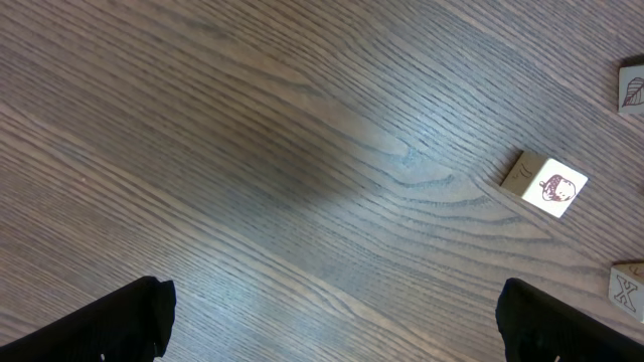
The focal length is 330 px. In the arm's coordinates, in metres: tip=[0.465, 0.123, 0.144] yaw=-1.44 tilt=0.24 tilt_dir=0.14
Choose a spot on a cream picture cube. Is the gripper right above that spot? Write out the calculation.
Cream picture cube: at (629, 71)
Going straight down, the gripper lands at: (323, 185)
Offset right in the picture ≈ 0.199 m
Offset up in the picture ≈ 0.080 m
Picture right, in the arm's axes = (cos(yaw), sin(yaw)) = (cos(-1.44), sin(-1.44)) = (0.130, -0.991)
Picture up, in the arm's axes = (-sin(yaw), cos(yaw)) = (0.991, 0.130)
Move = offset right * picture right + offset up * picture up = 0.199 * (0.130, -0.991) + 0.080 * (0.991, 0.130) = (0.105, -0.187) m
Target = tip + move = (0.465, 0.123) + (0.105, -0.187) = (0.570, -0.064) m
Length of the move = sqrt(0.105^2 + (-0.187)^2) = 0.214 m
Lined up (within 0.02 m)? 0.214 >= 0.02, so no
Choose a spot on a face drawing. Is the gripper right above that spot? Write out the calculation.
Face drawing: at (559, 190)
Going straight down, the gripper lands at: (323, 185)
Offset right in the picture ≈ 0.151 m
Offset up in the picture ≈ 0.005 m
Picture right, in the arm's axes = (cos(yaw), sin(yaw)) = (cos(-1.44), sin(-1.44)) = (0.130, -0.991)
Picture up, in the arm's axes = (-sin(yaw), cos(yaw)) = (0.991, 0.130)
Move = offset right * picture right + offset up * picture up = 0.151 * (0.130, -0.991) + 0.005 * (0.991, 0.130) = (0.025, -0.149) m
Target = tip + move = (0.465, 0.123) + (0.025, -0.149) = (0.490, -0.026) m
Length of the move = sqrt(0.025^2 + (-0.149)^2) = 0.151 m
Lined up (within 0.02 m)? 0.151 >= 0.02, so no
